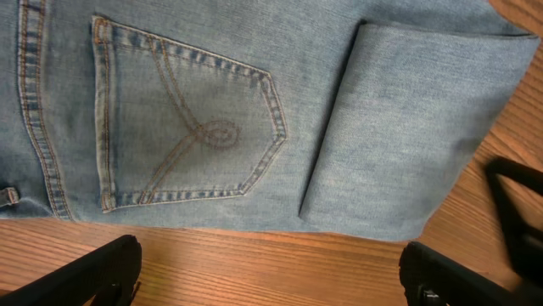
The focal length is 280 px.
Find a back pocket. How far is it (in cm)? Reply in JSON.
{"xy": [191, 130], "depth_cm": 21.6}
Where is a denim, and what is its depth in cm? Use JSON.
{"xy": [276, 115], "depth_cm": 23.3}
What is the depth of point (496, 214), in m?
0.206
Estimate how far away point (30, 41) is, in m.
0.167
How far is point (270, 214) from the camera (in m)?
0.274
